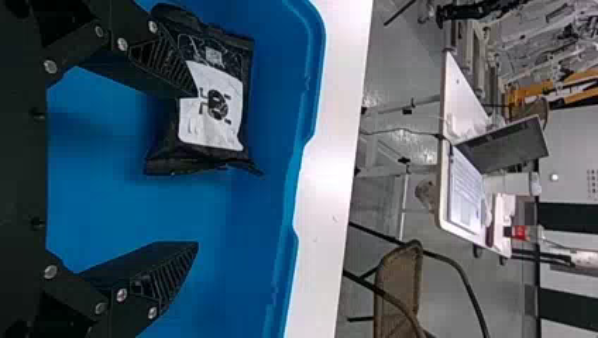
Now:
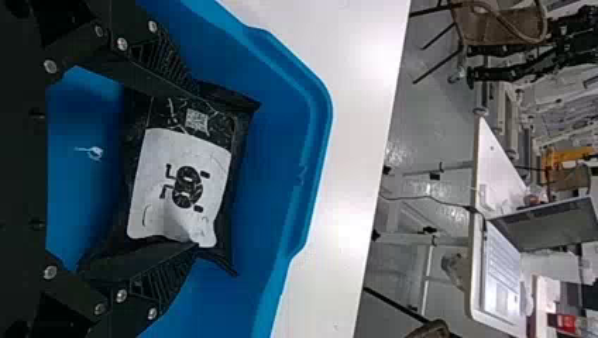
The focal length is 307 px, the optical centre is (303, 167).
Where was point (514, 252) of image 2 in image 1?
[476, 174]
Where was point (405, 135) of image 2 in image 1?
[378, 79]
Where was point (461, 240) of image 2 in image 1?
[432, 167]
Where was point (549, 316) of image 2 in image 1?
[505, 228]
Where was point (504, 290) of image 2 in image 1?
[467, 205]
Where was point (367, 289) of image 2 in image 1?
[350, 223]
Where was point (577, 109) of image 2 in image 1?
[539, 44]
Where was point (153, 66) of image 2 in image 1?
on the gripper
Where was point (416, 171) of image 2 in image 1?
[390, 108]
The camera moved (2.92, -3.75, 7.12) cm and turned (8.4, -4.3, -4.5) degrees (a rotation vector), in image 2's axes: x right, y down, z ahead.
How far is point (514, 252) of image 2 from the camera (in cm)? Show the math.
Same point in image 1: (476, 174)
Lens distortion: small
Corrected for the turn = (476, 174) rotated by (-8.4, 4.3, 4.5) degrees = (508, 236)
Shift in y = 236 − 252 = -16 px
Pixels from centre = 236 − 167 = 69 px
Depth = (focal length × move down − pixels from centre × move ahead) ÷ shift = (307 × (-3.75) − 69 × 7.12) ÷ (-16) = (-1151.25 − 491.28) ÷ (-16) = -1642.53 ÷ (-16) = 102.7 cm
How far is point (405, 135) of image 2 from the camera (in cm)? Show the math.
Same point in image 1: (378, 79)
Lens distortion: small
Corrected for the turn = (378, 79) rotated by (-8.4, 4.3, 4.5) degrees = (405, 132)
Shift in y = 132 − 135 = -3 px, too small to triangulate
Depth by eye ≈ 209.7 cm
